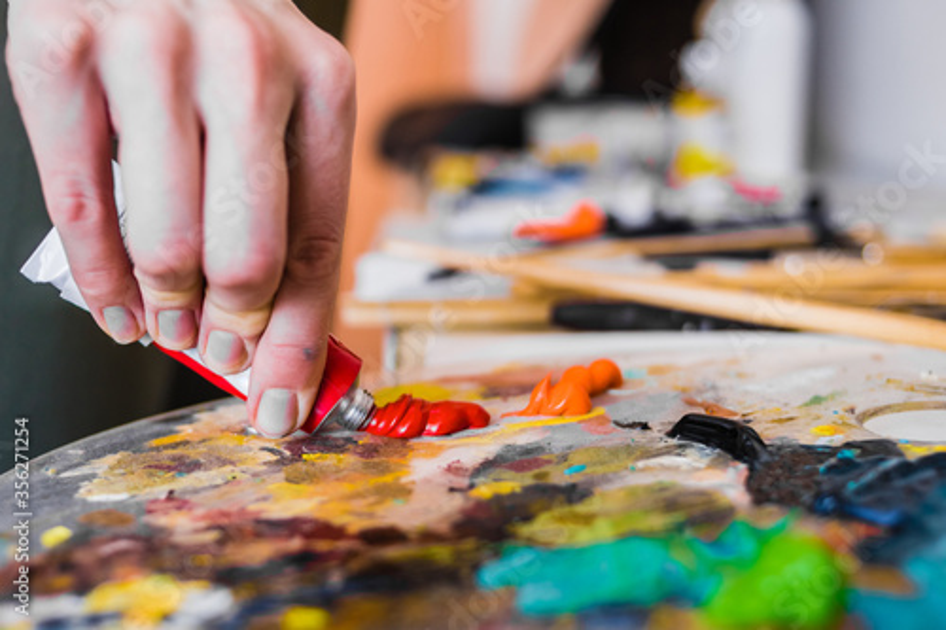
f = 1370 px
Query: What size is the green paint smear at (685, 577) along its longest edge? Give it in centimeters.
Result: 7.5
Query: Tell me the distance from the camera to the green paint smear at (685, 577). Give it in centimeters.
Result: 28.1
